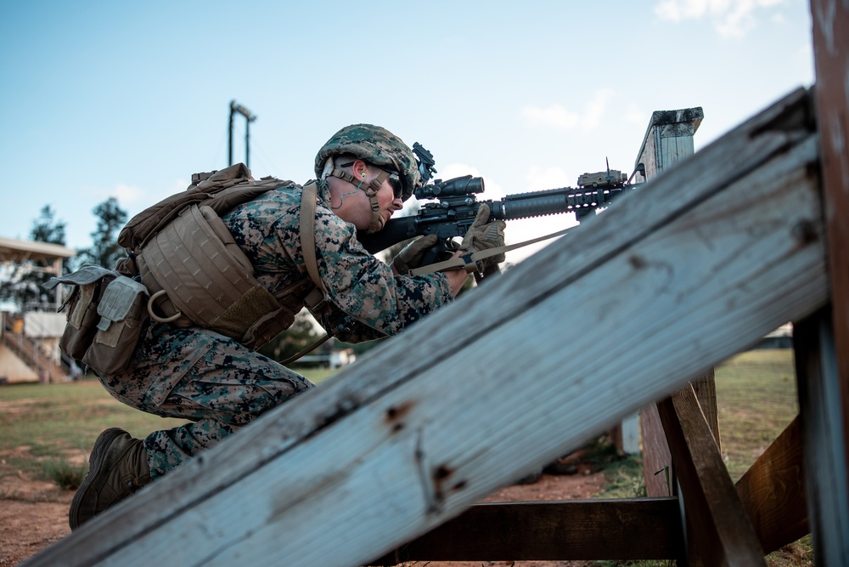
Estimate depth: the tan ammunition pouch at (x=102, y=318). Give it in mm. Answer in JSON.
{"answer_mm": 2279}
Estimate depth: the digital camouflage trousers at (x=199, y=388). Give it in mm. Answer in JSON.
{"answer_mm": 2275}
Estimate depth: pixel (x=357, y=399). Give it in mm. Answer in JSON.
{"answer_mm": 1287}
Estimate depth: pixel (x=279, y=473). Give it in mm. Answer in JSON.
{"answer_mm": 1296}
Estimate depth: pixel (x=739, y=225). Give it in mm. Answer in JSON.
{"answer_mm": 1226}
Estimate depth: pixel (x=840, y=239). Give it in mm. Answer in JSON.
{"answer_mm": 1184}
